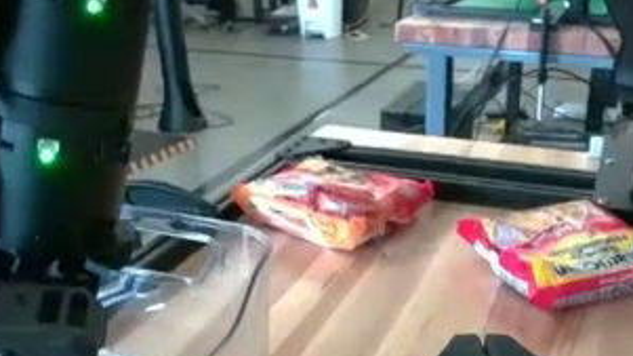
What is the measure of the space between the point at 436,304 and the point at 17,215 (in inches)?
11.10

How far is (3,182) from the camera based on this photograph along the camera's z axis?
280mm

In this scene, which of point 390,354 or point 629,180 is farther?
point 629,180

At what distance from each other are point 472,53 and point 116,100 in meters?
1.46

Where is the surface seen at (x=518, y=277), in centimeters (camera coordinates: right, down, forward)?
(14.3, 6.9, 46.3)

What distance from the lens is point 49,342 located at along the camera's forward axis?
0.24m

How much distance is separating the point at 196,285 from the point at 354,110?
11.421 feet

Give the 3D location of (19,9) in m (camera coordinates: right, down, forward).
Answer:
(-0.100, -0.057, 0.261)

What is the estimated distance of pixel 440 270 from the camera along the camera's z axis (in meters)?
0.52

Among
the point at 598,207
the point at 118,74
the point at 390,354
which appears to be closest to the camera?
the point at 118,74

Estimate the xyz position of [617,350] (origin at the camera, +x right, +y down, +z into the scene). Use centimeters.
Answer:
(19.0, 10.9, 40.1)

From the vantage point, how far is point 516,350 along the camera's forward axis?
93 mm

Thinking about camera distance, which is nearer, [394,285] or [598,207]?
[394,285]

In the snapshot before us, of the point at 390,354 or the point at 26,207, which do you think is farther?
the point at 390,354

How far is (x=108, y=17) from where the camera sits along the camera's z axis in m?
0.27

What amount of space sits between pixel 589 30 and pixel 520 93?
59.13 inches

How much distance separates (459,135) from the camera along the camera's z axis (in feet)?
6.39

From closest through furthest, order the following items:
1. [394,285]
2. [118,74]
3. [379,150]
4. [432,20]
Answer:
[118,74] < [394,285] < [379,150] < [432,20]

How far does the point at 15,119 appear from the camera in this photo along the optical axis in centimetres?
27.2

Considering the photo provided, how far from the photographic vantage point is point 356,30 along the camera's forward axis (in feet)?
18.93

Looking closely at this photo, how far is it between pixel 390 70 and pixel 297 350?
4.45 metres

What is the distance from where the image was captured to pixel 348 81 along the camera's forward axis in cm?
467.5

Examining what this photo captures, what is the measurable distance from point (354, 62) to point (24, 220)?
4.86 m
